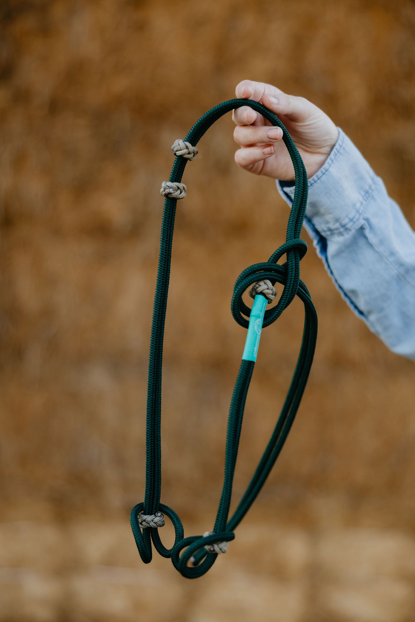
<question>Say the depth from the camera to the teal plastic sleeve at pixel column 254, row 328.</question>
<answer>51.1 cm</answer>
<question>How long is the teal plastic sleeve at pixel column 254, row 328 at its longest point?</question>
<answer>5.9 cm</answer>
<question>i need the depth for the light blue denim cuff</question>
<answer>66.3 cm</answer>
